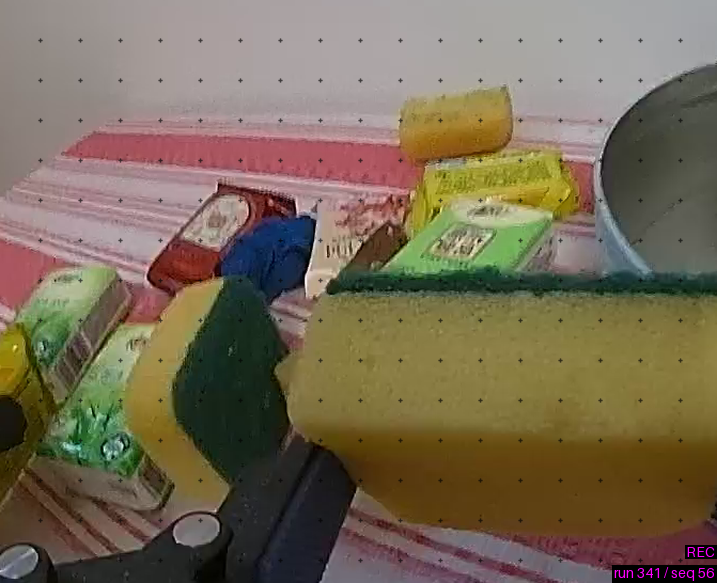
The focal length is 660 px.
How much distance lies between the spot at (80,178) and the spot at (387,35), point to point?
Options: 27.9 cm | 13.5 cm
27.9 cm
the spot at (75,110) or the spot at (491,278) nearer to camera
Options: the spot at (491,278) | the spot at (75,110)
the spot at (491,278)
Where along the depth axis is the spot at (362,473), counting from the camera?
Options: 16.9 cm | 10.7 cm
10.7 cm
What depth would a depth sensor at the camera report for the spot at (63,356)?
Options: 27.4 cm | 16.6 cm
27.4 cm
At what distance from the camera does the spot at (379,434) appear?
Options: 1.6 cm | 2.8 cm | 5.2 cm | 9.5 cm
9.5 cm
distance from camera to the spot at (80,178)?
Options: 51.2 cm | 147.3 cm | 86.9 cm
51.2 cm
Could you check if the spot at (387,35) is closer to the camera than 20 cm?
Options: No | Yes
No
